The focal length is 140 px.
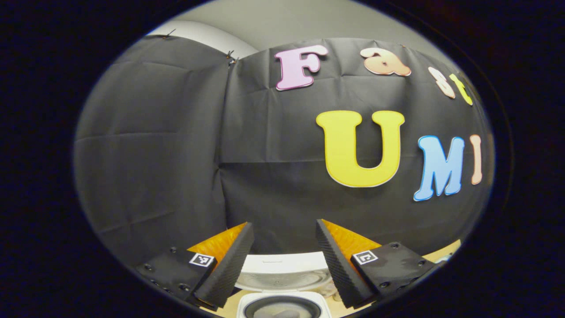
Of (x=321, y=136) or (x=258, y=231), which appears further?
(x=258, y=231)

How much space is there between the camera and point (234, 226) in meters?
0.689

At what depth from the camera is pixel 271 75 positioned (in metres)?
0.650

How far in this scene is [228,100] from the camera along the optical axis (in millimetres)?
736

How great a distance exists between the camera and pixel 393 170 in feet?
1.372

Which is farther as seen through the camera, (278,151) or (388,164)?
(278,151)

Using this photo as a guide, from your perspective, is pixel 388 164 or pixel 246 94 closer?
pixel 388 164

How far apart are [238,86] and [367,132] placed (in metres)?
0.772

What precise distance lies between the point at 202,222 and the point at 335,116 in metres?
0.845

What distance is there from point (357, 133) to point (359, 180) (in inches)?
8.29

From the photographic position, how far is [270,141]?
632 mm

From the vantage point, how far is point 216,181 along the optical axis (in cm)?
68.9

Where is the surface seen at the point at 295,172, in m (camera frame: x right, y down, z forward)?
(0.052, 0.055, 0.585)

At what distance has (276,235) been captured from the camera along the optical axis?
605 mm

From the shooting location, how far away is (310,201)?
55.9 centimetres

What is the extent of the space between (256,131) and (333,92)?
41.7cm

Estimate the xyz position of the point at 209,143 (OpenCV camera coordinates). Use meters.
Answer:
(-0.388, -0.105, 0.667)

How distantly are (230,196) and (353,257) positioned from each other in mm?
723

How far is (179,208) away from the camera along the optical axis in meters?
0.489

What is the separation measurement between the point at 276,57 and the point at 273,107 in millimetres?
422

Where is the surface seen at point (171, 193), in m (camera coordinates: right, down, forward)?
(-0.497, 0.165, 0.470)
